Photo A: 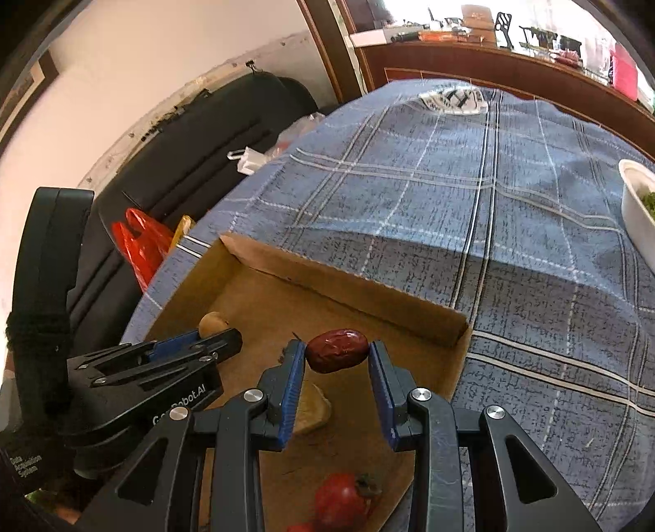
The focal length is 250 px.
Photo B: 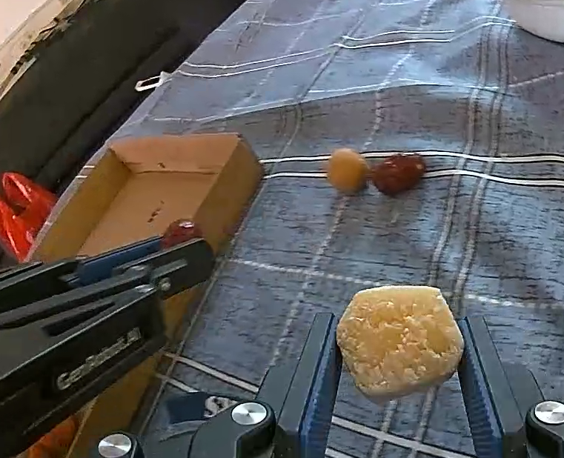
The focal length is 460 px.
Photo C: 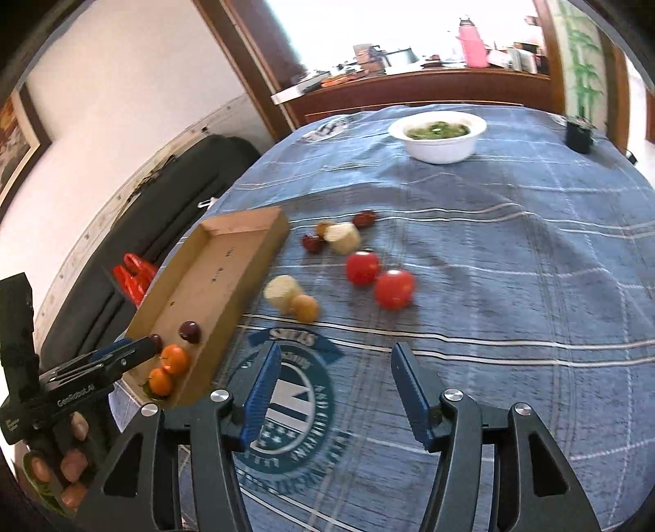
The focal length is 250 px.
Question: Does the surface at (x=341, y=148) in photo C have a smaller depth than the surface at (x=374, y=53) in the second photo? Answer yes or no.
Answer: No.

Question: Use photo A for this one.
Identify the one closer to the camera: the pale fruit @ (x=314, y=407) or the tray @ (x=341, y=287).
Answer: The pale fruit.

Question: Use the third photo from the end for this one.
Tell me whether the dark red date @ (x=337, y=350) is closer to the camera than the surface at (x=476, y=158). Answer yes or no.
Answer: Yes.

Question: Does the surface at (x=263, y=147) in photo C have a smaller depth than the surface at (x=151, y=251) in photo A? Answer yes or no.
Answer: No.

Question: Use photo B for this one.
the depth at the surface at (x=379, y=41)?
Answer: 367 millimetres.

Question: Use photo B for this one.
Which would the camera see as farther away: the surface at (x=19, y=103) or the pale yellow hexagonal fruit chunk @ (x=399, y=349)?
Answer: The surface at (x=19, y=103).

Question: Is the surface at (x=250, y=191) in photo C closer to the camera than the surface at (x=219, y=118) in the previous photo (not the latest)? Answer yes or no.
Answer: No.

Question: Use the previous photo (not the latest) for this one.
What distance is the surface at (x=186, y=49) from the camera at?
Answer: 1239 millimetres.

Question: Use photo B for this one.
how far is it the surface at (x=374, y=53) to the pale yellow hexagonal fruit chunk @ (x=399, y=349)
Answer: 311 millimetres.

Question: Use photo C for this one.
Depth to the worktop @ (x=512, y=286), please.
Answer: 177 millimetres.

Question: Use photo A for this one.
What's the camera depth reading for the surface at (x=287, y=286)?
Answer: 195 millimetres.

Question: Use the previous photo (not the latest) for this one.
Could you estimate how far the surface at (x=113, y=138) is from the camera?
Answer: 532 millimetres.

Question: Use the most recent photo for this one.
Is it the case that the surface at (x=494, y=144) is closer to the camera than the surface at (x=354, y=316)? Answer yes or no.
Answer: No.

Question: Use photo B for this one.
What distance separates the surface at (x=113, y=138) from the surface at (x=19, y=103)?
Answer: 849 millimetres.

